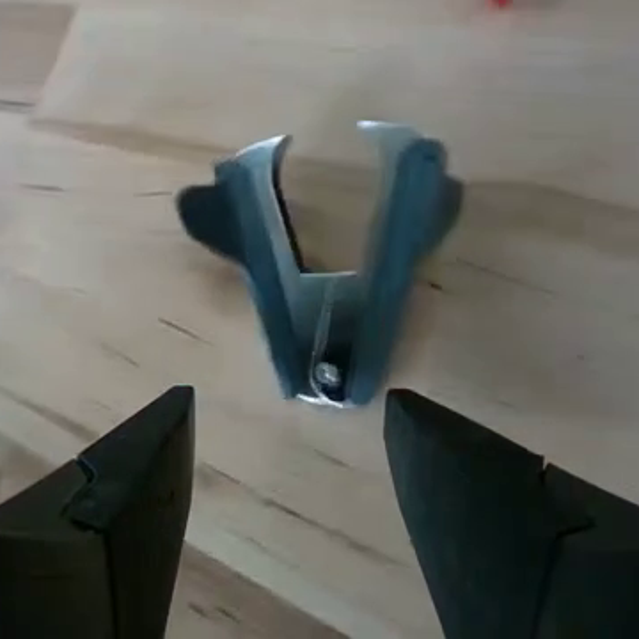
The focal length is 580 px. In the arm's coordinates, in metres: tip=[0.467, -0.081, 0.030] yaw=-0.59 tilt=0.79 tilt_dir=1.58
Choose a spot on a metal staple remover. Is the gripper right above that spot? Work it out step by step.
Metal staple remover: at (331, 311)
Spot straight below the gripper: (337, 432)
Gap right in the image ≈ 0.005 m
Gap up in the image ≈ 0.023 m
Image right, in the arm's axes = (cos(yaw), sin(yaw)) = (cos(-0.59), sin(-0.59)) = (0.831, -0.556)
Image up, in the arm's axes = (-sin(yaw), cos(yaw)) = (0.556, 0.831)
Move = gap right × image right + gap up × image up = 0.005 × (0.831, -0.556) + 0.023 × (0.556, 0.831) = (0.017, 0.016) m
Target = tip + move = (0.467, -0.081) + (0.017, 0.016) = (0.484, -0.065) m
Distance to move = √(0.017² + 0.016²) = 0.023 m
Lined up (within 0.02 m)? 0.023 ≥ 0.02, so no
